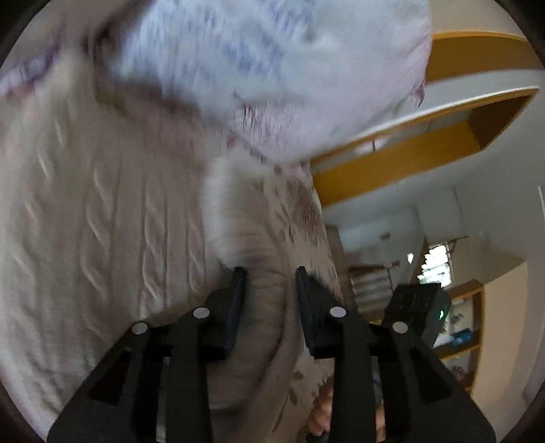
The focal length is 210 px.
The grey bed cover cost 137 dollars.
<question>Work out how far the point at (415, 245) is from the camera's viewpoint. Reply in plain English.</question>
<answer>Roughly 3797 mm.</answer>
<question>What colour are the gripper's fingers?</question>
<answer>Black</answer>
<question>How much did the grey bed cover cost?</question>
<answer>The grey bed cover cost 137 dollars.</answer>
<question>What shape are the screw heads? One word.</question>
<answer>Round</answer>
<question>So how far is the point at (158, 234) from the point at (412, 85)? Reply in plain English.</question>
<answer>Roughly 431 mm.</answer>
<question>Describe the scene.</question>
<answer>A gripper is held close over rumpled grey fabric lying on flower-patterned bedding. Wooden furniture and pale walls are behind it, with a bright window off to the right.</answer>
